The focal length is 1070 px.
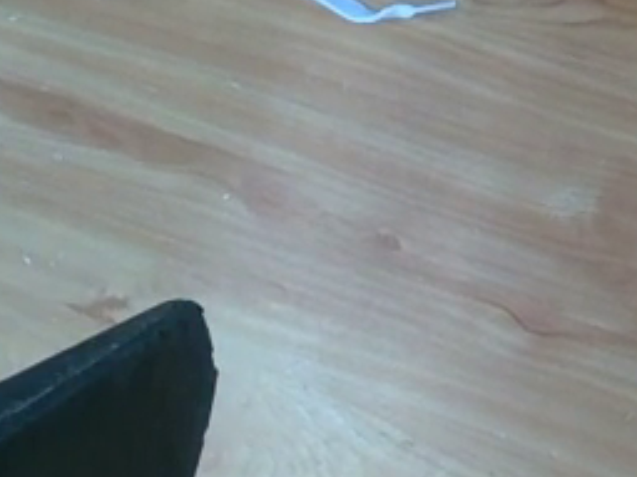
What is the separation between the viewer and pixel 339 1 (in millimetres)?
393

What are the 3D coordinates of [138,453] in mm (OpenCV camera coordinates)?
(-20, 25, 132)

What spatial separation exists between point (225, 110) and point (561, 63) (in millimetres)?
126

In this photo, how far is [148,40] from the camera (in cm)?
42.0

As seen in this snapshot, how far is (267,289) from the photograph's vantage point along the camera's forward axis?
1.318ft

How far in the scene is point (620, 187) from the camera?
35.6 centimetres

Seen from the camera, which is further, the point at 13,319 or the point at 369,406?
the point at 13,319

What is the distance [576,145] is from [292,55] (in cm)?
11.0

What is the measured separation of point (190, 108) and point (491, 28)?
0.116 metres

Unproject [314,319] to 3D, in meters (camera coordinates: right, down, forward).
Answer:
(0.001, 0.029, 0.395)

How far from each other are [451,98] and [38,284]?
17.2cm

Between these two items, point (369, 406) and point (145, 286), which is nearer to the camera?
point (369, 406)

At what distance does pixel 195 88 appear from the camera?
1.356 feet

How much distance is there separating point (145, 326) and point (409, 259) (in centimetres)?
24.4

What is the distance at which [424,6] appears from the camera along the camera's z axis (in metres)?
0.382

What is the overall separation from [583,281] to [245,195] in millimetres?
128

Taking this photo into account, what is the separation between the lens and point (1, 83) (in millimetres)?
442

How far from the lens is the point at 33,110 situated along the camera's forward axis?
43.7 centimetres

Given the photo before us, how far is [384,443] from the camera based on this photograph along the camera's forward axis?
0.385m

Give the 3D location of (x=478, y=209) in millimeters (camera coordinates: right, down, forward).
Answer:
(57, -10, 374)
